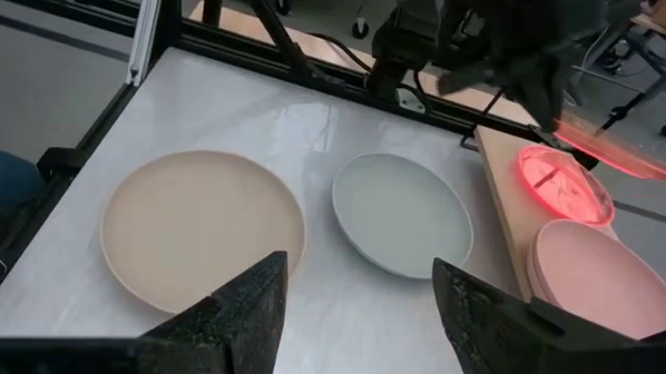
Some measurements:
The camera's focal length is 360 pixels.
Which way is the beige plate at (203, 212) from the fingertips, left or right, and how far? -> Maybe 13.6 cm left.
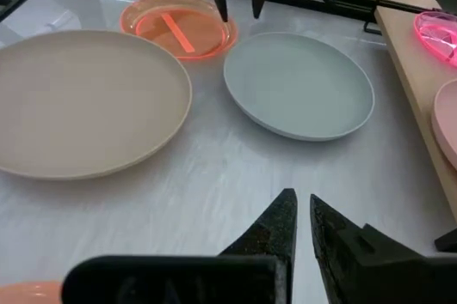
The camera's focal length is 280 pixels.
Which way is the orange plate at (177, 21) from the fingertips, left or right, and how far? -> Maybe 14.6 cm left.
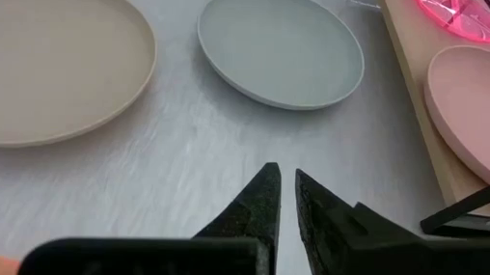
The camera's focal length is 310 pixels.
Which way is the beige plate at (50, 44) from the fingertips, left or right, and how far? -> Maybe 19.8 cm left.
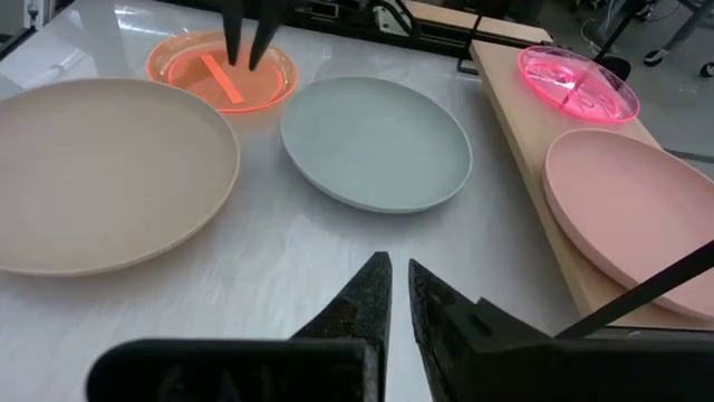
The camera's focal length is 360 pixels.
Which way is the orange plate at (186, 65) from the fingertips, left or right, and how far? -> Maybe 19.9 cm left.
